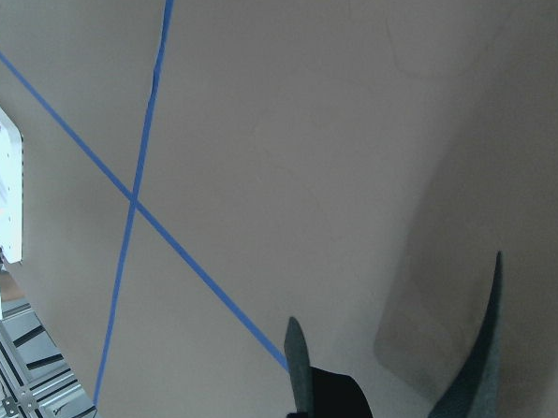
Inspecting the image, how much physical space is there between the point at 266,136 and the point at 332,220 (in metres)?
0.077

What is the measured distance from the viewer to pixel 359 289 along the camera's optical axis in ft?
0.939

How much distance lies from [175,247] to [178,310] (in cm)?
7.3

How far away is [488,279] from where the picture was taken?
230 mm

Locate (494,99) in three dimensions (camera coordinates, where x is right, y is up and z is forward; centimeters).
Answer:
(10.3, 5.2, 20.6)

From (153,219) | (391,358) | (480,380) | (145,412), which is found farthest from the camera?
(145,412)

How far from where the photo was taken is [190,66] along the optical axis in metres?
0.339

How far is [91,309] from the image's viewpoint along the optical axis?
592mm

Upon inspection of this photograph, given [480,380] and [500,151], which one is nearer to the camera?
[500,151]

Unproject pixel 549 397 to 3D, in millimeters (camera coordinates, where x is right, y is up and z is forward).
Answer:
(139, -97, 225)

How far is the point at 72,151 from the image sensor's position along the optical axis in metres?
0.512

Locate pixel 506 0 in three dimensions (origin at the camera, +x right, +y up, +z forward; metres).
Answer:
(0.102, 0.093, 0.193)

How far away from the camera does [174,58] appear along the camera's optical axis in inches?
13.75

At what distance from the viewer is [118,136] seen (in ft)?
1.426

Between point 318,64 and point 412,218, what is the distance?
10.9 cm

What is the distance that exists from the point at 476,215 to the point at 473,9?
3.95 inches

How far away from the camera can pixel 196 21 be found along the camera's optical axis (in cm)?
32.3

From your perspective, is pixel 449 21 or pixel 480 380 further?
pixel 480 380

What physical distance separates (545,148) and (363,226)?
10.8 cm

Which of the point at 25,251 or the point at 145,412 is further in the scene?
the point at 25,251

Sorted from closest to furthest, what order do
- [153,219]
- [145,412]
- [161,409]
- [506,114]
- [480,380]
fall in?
[506,114] < [480,380] < [153,219] < [161,409] < [145,412]

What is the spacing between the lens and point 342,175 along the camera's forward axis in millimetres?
273

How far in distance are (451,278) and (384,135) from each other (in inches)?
3.50
